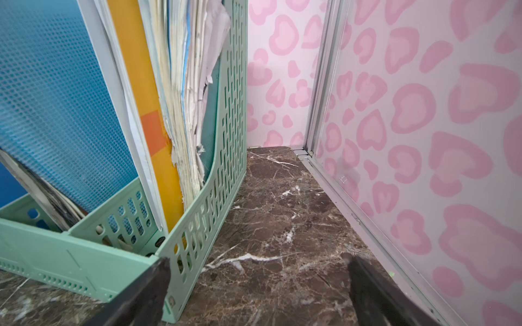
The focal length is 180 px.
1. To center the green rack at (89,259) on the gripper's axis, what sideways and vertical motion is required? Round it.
14 cm left, 5 cm down
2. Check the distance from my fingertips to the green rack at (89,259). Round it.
15 cm
